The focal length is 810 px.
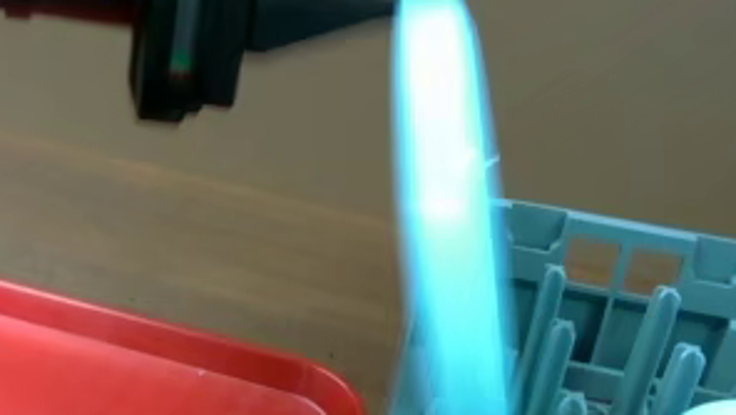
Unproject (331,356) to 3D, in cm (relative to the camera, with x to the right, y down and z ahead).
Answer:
(-2.1, 8.5, 45.1)

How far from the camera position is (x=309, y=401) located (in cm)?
40.3

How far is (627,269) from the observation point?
1.384 feet

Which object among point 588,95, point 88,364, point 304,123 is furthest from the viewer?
point 304,123

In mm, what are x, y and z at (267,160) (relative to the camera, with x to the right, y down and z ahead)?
(-82, -37, 661)

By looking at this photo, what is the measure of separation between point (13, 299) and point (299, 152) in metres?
0.272

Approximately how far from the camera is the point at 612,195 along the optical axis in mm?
594

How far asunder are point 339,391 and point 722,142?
1.087 ft

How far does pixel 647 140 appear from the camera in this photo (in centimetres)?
57.5

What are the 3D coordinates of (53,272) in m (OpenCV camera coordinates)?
(-0.197, 0.041, 0.496)

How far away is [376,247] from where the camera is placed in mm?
593

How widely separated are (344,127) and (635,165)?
0.708 ft

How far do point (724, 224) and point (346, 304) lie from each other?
10.97 inches

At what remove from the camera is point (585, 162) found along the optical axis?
592 mm

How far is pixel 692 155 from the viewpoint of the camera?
0.570 meters

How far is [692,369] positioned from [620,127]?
0.931 ft

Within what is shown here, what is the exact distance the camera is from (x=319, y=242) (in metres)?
0.585

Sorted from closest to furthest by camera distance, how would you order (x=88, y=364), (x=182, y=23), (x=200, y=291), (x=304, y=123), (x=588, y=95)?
(x=182, y=23)
(x=88, y=364)
(x=200, y=291)
(x=588, y=95)
(x=304, y=123)

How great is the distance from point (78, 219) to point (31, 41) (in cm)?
20.0

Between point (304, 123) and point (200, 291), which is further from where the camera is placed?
point (304, 123)

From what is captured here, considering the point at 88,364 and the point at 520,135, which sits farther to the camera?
the point at 520,135

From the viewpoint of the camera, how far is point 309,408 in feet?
1.311

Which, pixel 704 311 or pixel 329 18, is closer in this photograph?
pixel 329 18
